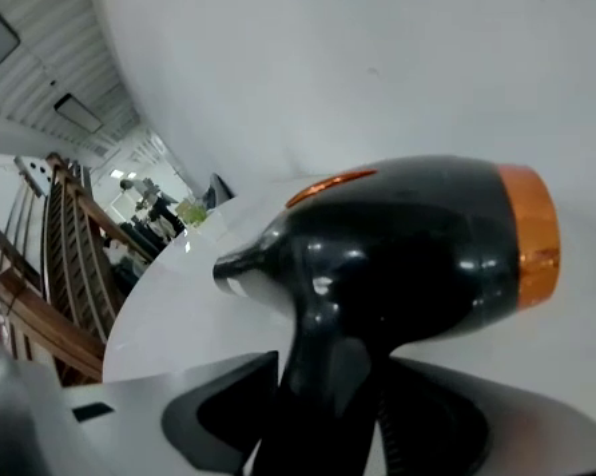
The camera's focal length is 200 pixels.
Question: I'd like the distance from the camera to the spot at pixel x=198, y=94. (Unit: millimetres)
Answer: It's roughly 508 millimetres from the lens.

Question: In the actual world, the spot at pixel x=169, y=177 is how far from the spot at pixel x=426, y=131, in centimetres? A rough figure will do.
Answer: Looks like 638 centimetres.

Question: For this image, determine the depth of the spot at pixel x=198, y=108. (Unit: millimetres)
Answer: Close to 593 millimetres.

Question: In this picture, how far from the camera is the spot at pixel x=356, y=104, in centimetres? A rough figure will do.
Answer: It's about 20 centimetres away.

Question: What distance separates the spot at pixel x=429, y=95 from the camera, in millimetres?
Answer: Estimated at 135 millimetres.

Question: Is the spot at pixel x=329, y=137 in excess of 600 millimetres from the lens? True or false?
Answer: false

